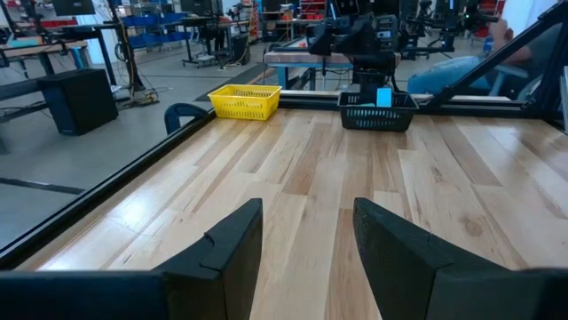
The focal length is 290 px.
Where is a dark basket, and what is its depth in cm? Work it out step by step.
Location: (361, 118)
Edge pixels: (341, 112), (414, 112)
Size in pixels = 414 - 341 = 73 px
Actual size ≈ 13.9 cm
Depth = focal length · actual size / size in pixels = 290 · 13.9 / 73 = 55.2 cm
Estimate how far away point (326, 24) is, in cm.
57.4
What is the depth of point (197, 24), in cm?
443.0
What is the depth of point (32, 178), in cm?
219.1
